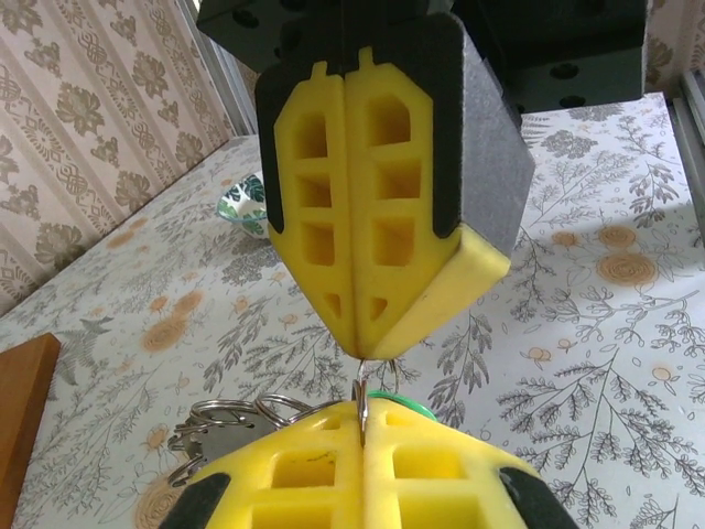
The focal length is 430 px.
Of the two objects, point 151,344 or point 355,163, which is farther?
point 151,344

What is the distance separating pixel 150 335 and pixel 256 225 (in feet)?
0.485

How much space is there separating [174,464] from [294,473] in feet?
0.860

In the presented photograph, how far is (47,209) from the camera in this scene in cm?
57.1

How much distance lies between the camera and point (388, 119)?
0.088 metres

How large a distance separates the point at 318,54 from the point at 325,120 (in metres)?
0.015

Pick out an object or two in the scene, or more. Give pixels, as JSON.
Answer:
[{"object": "green key", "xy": [404, 401]}, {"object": "thin small split ring", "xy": [361, 393]}]

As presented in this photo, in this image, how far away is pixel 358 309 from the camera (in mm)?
94

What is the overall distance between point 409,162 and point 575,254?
313mm

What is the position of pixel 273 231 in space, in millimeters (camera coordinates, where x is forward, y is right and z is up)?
(105, -20, 8)

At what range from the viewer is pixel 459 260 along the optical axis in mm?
81

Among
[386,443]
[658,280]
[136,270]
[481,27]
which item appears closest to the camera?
[386,443]

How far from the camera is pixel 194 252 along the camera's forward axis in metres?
0.516

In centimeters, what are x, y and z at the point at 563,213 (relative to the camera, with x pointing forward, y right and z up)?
(39.1, 19.0, 4.8)

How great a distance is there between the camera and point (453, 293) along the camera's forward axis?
0.091 meters

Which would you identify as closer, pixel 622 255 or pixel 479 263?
pixel 479 263

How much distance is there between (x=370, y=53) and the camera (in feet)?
0.274

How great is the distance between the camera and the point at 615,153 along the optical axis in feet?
1.465
